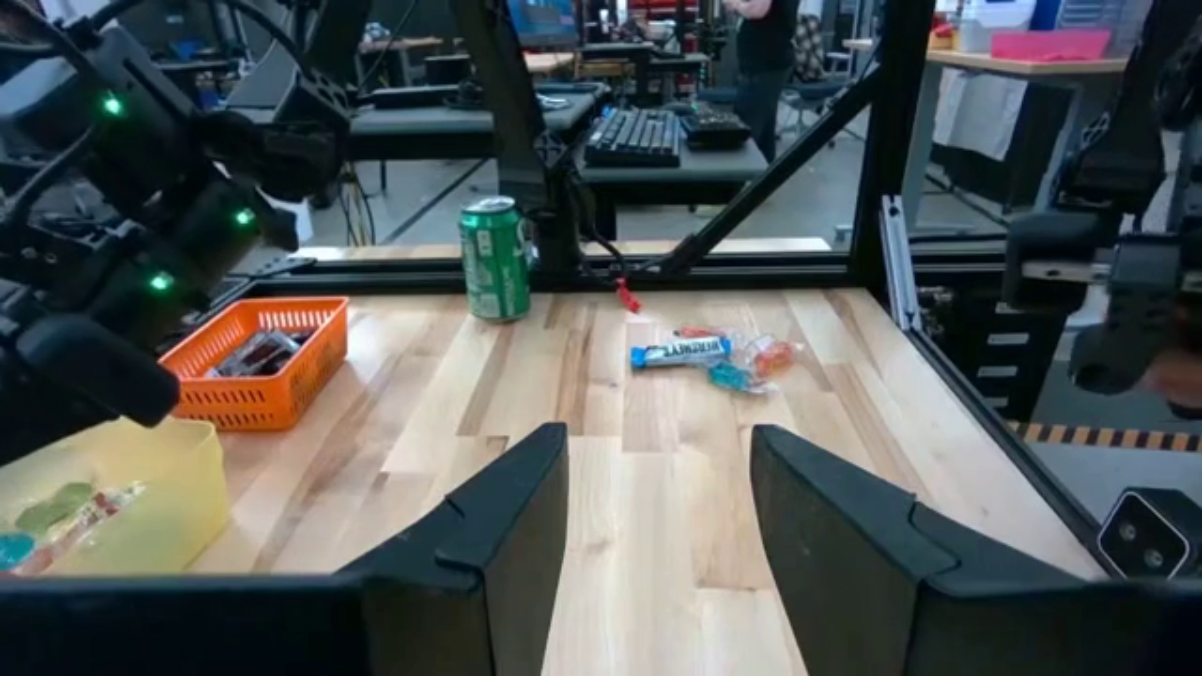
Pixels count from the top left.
(1) How wide should I open the fingers to get around the green can (m)? No need to be exact. Answer in JSON.
Solution: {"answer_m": 0.06}
(2) distance the yellow tub at [156, 534] and the green can at [491, 235]
Give it in m. No need to be exact. Answer in JSON.
Solution: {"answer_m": 0.37}
(3) How long do you think the green can is (m)? No need to be exact. Answer in JSON.
Solution: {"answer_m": 0.12}
(4) Please tell me the depth of the yellow tub as seen from the camera. Give it in m. No need to be exact. Answer in JSON.
Solution: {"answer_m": 0.34}
(5) Range to the green can (m)? No need to be exact. Answer in JSON.
Solution: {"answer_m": 0.60}
